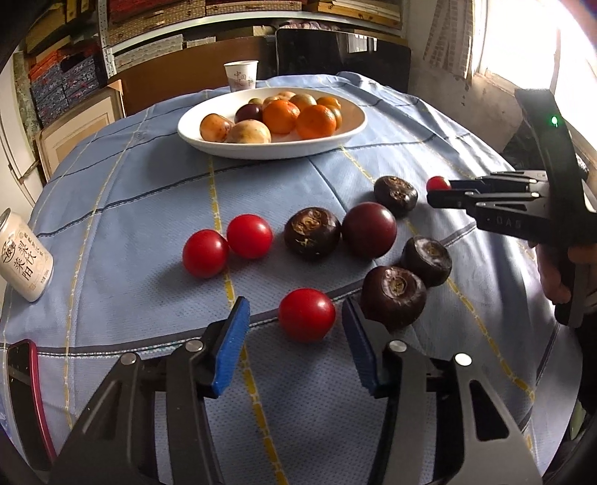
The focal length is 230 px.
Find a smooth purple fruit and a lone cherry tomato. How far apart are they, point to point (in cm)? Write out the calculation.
Smooth purple fruit: at (368, 230), depth: about 14.2 cm
Lone cherry tomato: at (307, 314), depth: about 11.0 cm
Difference across the image: about 6.1 cm
Depth difference = 14.2 - 11.0 = 3.2 cm
Total distance = sqrt(difference across the image^2 + depth difference^2) = sqrt(6.1^2 + 3.2^2) = 6.9 cm
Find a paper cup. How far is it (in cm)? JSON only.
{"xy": [241, 75], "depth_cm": 36.8}
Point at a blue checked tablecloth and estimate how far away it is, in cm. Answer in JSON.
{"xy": [149, 209], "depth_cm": 19.2}
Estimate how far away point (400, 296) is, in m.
0.122
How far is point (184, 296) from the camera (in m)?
0.140
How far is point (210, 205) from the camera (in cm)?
19.4
